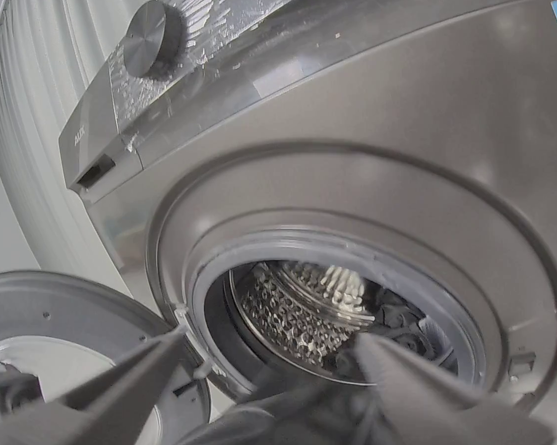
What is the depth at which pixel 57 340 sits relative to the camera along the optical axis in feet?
0.826

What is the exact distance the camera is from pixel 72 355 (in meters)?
0.262

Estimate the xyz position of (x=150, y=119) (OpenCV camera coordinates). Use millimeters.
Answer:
(-104, -83, 185)

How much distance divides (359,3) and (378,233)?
134 mm

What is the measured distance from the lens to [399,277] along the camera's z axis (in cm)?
16.5

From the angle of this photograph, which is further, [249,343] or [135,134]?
[249,343]

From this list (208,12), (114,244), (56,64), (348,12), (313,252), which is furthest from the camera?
(56,64)

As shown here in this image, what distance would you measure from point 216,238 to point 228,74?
144 mm

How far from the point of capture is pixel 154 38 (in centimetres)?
13.7

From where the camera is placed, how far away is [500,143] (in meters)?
0.102

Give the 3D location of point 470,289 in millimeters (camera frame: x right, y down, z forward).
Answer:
(131, 47, 151)

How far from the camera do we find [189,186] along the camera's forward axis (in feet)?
0.712

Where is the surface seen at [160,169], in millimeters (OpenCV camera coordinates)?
(-104, -46, 211)

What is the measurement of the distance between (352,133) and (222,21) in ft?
0.334

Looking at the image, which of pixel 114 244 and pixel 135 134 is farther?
pixel 114 244

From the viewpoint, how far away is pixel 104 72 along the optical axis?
0.663 feet

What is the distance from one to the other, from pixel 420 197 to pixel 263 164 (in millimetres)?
104

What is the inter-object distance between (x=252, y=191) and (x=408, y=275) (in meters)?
0.127

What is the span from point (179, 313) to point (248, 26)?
0.348 m

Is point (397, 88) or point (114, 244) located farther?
point (114, 244)

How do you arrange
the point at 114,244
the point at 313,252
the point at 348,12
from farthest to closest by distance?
the point at 114,244
the point at 313,252
the point at 348,12

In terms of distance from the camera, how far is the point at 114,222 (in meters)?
0.301

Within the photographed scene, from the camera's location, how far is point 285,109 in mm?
142
